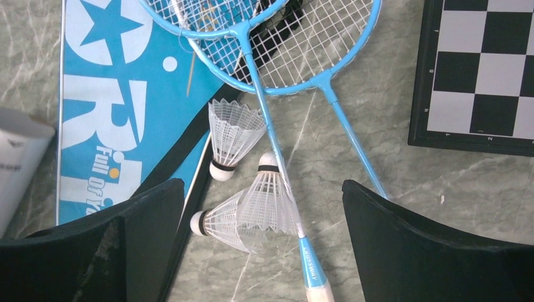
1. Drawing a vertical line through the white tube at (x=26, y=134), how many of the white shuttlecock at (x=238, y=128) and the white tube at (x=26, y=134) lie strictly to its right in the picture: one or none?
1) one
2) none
1
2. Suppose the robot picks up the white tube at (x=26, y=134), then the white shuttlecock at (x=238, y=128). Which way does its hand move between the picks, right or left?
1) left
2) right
2
